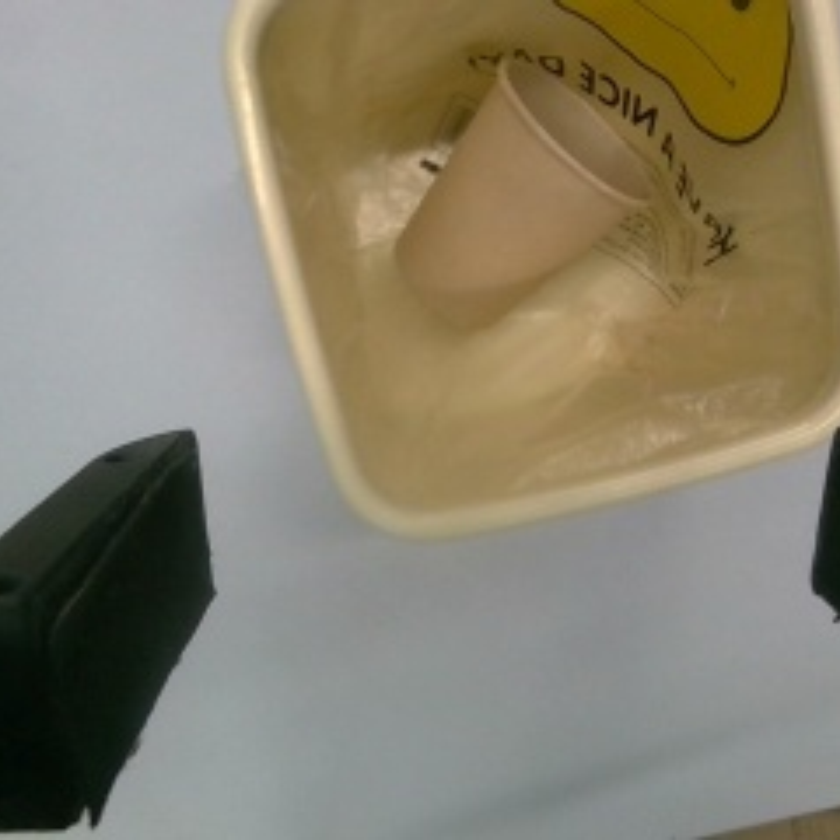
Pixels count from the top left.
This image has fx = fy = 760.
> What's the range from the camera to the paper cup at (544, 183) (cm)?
24.9 cm
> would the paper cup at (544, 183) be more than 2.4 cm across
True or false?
true
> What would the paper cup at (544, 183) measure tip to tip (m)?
0.098 m
